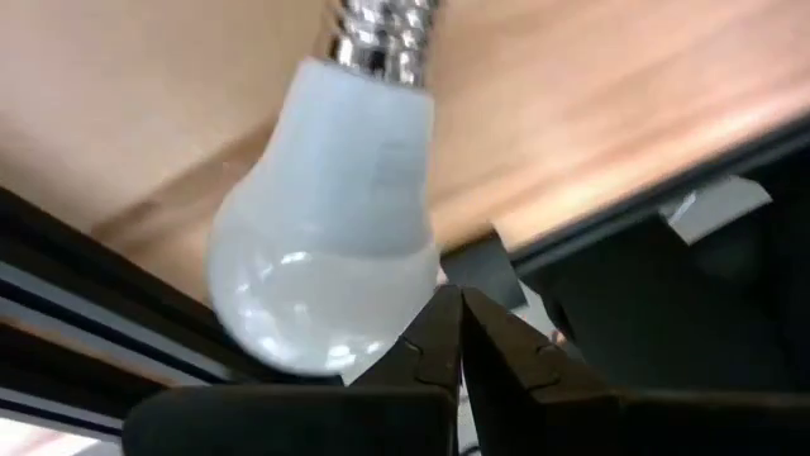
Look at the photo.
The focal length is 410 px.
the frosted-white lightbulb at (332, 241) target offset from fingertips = left: 0.03 metres, up: 0.02 metres, forward: 0.01 metres
